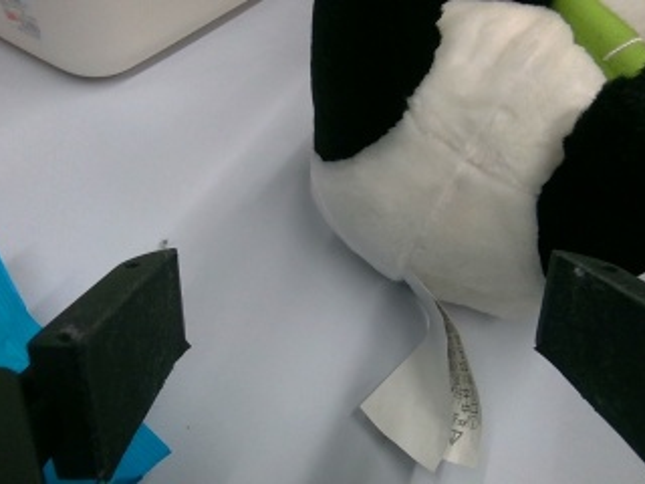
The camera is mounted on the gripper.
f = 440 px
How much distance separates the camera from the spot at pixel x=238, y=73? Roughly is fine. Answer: 298 mm
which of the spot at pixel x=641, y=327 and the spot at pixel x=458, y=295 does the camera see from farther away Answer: The spot at pixel x=458, y=295
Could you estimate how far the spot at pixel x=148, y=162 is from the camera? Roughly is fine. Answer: 241 mm
